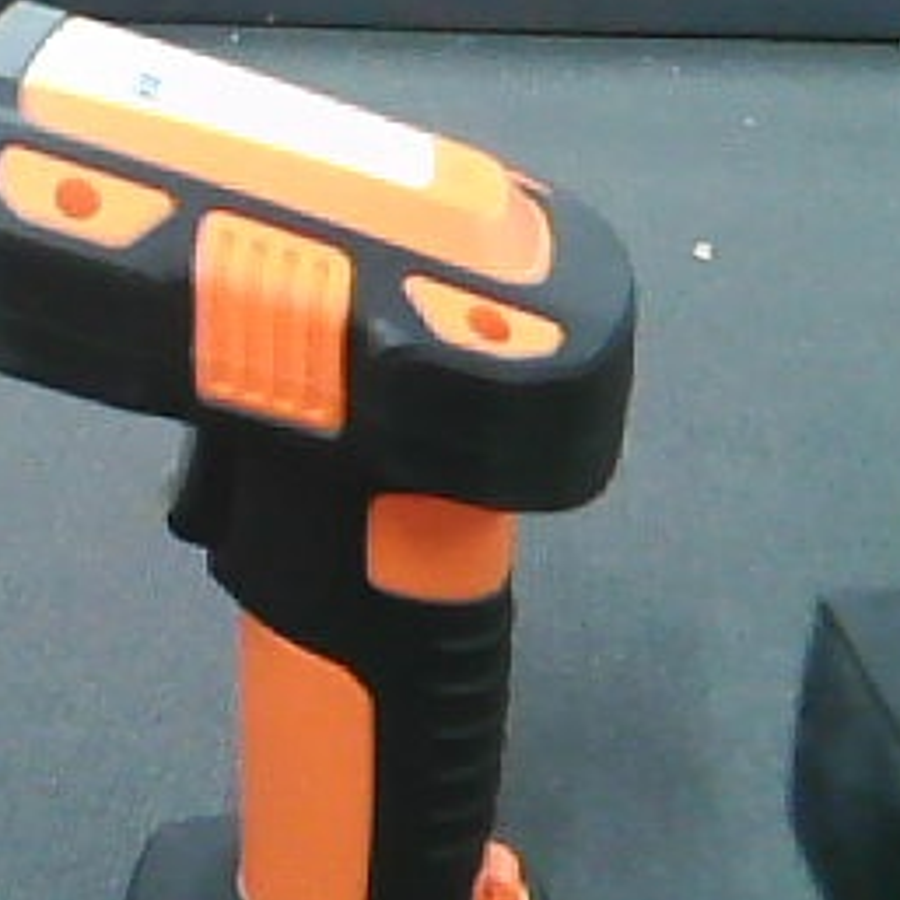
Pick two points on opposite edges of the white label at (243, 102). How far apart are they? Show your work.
Physical span ≈ 6.1 cm
Edges: (42, 47), (433, 155)
Apparent span = √((433 - 42)² + (155 - 47)²) = 406 px
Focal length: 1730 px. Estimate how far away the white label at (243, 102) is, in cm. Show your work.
Depth = focal length · physical span / apparent span = 1730 · 6.1 / 406 = 26.0 cm
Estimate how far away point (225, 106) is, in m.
0.255
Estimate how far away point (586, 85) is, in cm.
73.7
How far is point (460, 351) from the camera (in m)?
0.238
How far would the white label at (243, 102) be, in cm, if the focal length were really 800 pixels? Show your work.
Depth = focal length · physical span / apparent span = 800 · 6.1 / 406 = 12.0 cm
